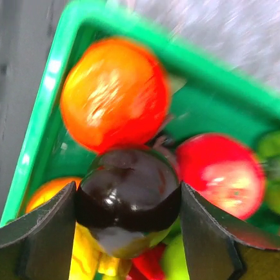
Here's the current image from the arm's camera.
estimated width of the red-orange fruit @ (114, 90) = 70 mm.
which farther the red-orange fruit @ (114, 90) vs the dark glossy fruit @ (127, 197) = The red-orange fruit.
